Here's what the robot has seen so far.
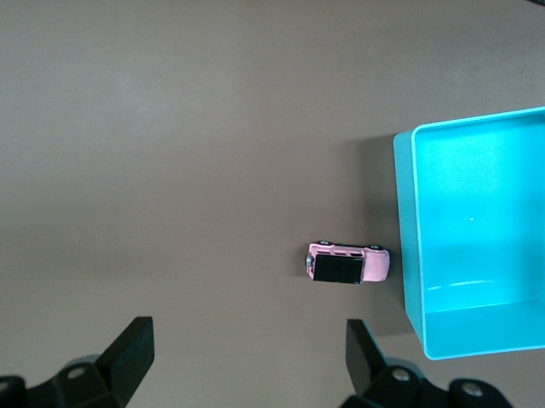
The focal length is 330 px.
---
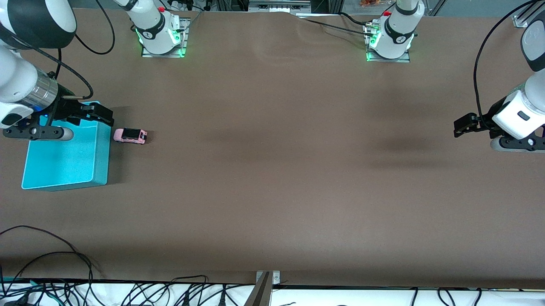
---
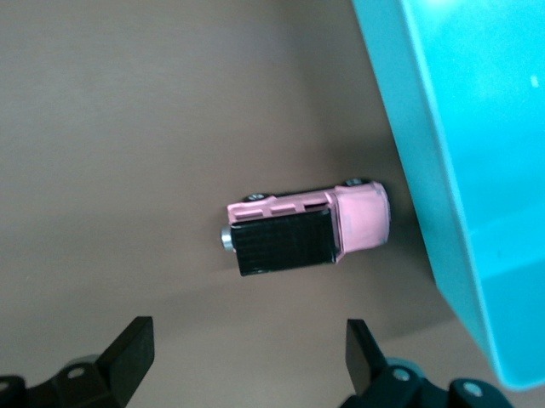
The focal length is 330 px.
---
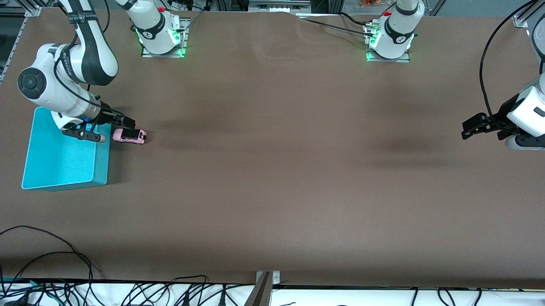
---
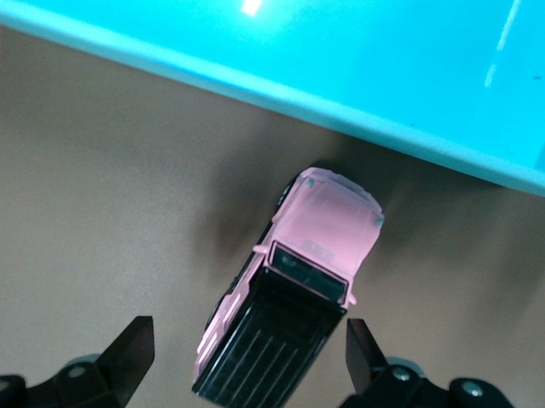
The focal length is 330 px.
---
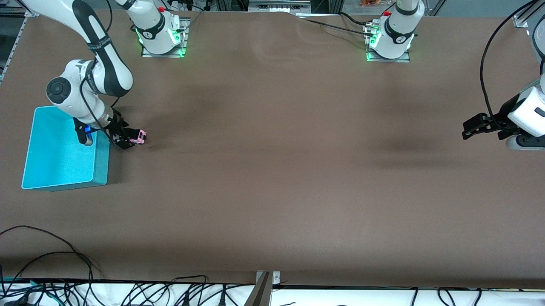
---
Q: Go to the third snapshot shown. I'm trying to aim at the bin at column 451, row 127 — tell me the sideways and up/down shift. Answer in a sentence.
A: Jog 0.153 m to the right and 0.110 m up.
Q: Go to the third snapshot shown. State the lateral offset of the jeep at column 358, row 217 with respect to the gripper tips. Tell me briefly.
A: Approximately 0.075 m to the right.
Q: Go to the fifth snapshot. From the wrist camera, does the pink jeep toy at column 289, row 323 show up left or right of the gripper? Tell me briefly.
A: Easy: right.
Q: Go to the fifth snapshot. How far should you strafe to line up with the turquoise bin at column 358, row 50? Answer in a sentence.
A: It's 0.056 m to the right.
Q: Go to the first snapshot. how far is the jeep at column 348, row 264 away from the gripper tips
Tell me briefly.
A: Approximately 0.346 m.
